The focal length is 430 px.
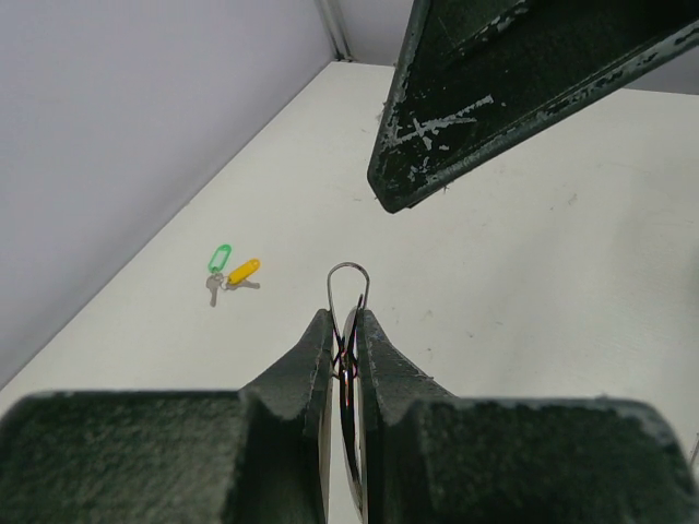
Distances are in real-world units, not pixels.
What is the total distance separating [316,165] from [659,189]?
1.441ft

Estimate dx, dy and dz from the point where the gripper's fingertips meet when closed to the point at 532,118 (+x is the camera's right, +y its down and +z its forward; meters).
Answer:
(0.041, -0.052, -0.053)

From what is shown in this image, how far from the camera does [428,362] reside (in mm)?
417

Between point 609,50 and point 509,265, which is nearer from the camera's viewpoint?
point 609,50

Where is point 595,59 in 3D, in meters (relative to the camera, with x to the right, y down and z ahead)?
(0.053, -0.044, 0.091)

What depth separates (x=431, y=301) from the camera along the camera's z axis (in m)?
0.455

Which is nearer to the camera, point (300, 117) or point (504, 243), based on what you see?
point (504, 243)

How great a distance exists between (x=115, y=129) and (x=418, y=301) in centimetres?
49.9

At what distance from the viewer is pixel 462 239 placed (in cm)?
49.0

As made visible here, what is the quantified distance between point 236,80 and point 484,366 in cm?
61.8

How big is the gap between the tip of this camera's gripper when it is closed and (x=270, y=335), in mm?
366

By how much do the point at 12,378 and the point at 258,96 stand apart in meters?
0.590

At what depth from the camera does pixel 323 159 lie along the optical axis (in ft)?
2.169

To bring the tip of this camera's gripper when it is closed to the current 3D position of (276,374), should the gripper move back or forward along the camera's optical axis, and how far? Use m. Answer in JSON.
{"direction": "back", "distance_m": 0.062}

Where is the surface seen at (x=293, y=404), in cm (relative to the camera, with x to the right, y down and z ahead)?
(-0.9, 2.2, 6.9)

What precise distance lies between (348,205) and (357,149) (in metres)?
0.117

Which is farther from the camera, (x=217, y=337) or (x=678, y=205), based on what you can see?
(x=217, y=337)

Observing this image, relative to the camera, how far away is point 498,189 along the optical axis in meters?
0.516

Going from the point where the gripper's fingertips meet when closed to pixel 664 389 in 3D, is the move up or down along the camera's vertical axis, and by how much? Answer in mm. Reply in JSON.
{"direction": "down", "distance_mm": 81}

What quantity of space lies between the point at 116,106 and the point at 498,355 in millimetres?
600

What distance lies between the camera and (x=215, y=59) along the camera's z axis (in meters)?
0.689

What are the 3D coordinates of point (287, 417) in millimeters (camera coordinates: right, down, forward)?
(-6, 15, 42)

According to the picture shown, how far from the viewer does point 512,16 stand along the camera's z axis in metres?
0.092

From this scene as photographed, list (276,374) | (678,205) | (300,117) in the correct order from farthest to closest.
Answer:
(300,117) → (678,205) → (276,374)

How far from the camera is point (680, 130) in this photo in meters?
0.480

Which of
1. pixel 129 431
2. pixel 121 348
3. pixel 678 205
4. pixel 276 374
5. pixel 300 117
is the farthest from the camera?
pixel 300 117

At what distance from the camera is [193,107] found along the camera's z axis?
68.9cm
